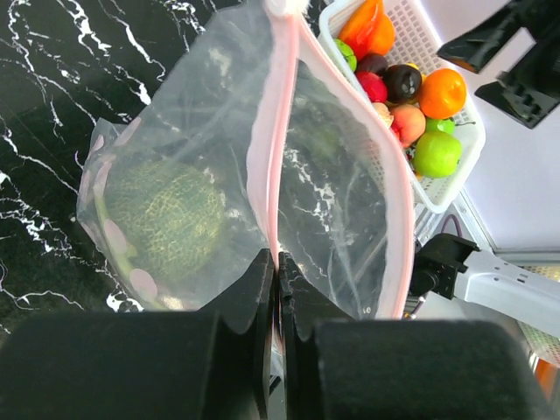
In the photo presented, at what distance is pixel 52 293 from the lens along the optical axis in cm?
34.5

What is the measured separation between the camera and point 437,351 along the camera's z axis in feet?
0.106

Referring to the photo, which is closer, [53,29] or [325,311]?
[325,311]

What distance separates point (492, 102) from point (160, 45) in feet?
1.400

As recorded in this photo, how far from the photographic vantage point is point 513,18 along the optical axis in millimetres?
320

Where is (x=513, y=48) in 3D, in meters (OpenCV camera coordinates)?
(0.374, -0.265, 0.543)

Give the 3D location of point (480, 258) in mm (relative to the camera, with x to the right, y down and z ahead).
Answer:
(273, 62, 463)

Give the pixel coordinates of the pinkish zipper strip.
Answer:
(272, 150)

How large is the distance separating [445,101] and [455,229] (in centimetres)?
30.3

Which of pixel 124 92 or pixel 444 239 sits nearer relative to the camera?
pixel 124 92

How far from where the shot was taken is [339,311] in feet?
0.266

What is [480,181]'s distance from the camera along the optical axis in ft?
2.391

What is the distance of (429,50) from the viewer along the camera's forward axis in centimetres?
60.9

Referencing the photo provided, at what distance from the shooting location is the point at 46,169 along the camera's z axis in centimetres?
35.5

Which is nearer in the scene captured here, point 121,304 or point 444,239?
point 121,304

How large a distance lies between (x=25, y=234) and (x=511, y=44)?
72.1 centimetres

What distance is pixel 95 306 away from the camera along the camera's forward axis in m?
0.364

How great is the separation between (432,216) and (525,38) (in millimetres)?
328
